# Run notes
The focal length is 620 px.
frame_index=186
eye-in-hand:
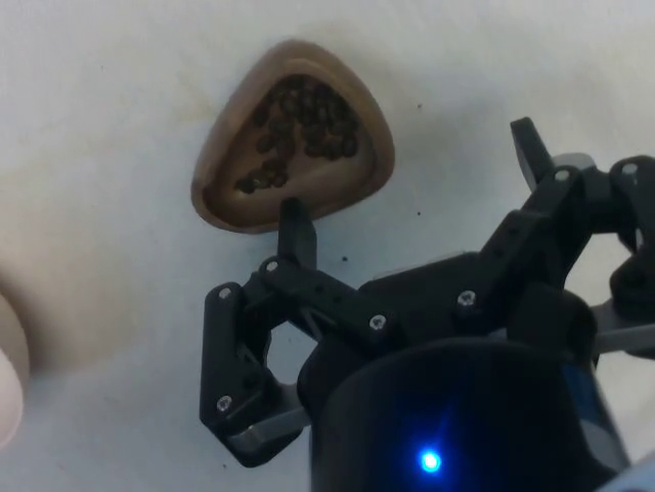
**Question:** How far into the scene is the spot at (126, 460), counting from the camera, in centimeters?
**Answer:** ~40.4 centimetres

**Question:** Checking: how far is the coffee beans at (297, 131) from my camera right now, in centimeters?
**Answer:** ~28.3 centimetres

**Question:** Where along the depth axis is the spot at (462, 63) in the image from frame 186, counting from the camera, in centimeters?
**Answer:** ~27.3 centimetres

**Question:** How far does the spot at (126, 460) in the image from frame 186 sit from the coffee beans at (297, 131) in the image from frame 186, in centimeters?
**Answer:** ~25.2 centimetres

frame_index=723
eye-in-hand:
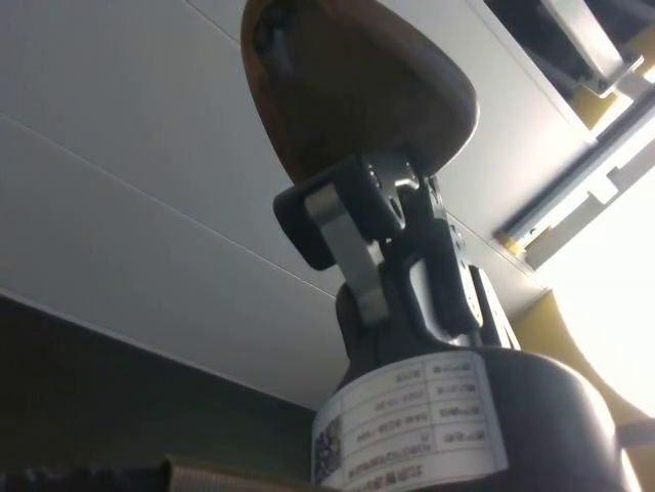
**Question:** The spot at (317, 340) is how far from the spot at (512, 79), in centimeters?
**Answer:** ~98.8 centimetres

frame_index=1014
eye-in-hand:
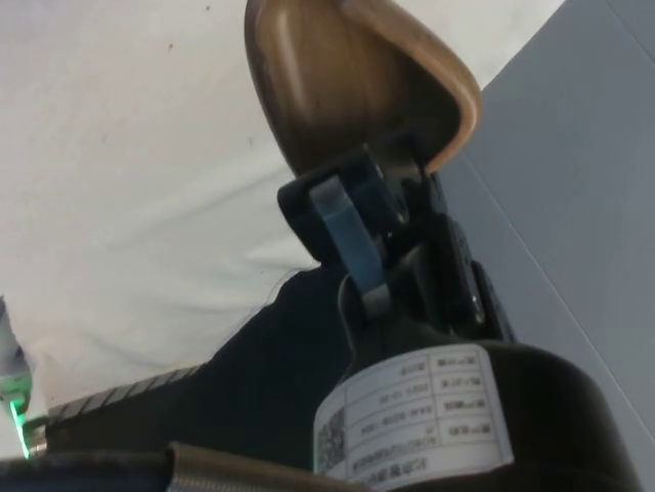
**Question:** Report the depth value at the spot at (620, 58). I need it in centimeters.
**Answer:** ~110.8 centimetres

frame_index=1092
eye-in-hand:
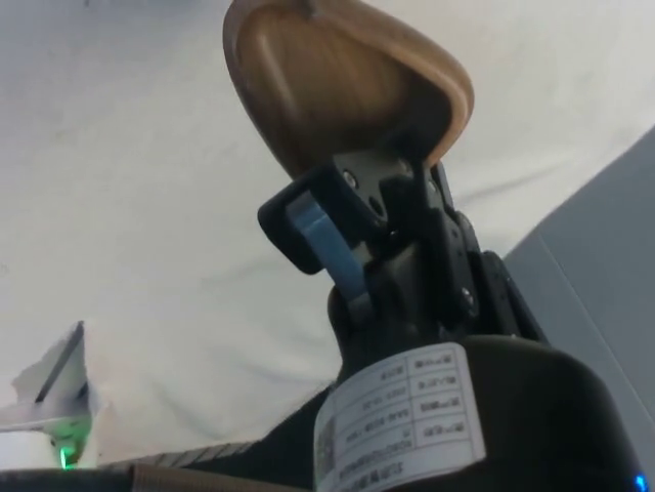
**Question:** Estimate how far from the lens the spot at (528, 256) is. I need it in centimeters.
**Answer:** ~131.3 centimetres

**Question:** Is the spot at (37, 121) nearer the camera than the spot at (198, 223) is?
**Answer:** yes

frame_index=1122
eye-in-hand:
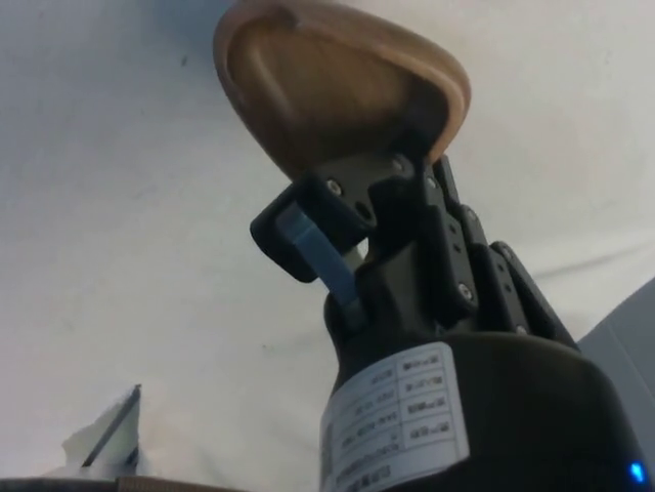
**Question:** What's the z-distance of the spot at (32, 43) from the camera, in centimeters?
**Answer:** ~25.0 centimetres

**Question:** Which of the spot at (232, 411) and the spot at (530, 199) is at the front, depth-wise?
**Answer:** the spot at (530, 199)

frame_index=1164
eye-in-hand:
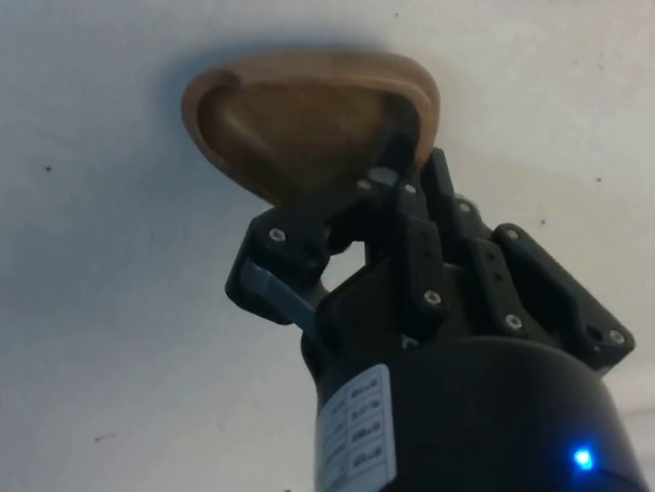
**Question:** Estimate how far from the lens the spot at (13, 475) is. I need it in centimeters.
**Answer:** ~44.2 centimetres

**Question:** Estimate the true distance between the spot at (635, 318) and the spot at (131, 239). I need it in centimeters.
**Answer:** ~30.5 centimetres

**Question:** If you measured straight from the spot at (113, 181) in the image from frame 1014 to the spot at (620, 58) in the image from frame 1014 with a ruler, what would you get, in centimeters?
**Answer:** ~96.9 centimetres

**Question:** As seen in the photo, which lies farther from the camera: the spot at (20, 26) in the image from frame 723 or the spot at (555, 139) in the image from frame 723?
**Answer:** the spot at (555, 139) in the image from frame 723

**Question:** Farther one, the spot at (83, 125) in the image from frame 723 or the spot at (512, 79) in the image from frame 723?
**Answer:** the spot at (512, 79) in the image from frame 723

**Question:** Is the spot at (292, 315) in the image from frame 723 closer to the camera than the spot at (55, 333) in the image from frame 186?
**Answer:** no

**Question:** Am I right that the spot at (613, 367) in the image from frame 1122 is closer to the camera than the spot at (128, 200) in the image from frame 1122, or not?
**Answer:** no

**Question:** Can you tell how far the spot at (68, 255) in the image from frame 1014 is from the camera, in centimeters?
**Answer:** ~54.6 centimetres

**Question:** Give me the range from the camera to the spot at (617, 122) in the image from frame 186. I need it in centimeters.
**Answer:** ~29.2 centimetres

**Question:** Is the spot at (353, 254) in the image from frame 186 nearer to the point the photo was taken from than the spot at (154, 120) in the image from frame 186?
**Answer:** no

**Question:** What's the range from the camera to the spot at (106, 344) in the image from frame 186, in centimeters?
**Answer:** ~35.0 centimetres

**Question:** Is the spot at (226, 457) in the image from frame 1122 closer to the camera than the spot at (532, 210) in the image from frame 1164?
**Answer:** no

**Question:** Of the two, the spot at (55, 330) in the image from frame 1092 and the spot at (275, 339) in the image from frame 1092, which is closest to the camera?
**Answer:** the spot at (55, 330) in the image from frame 1092

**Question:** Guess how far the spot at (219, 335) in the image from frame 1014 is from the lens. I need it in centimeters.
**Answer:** ~101.5 centimetres

